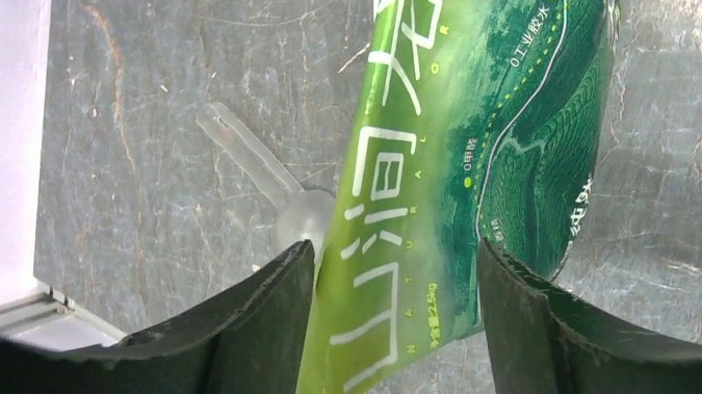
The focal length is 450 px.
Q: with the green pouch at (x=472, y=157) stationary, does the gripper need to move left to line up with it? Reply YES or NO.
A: NO
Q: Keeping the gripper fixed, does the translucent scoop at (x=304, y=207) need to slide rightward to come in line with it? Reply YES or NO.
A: YES
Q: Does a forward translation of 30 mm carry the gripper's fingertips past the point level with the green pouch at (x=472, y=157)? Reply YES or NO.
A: NO
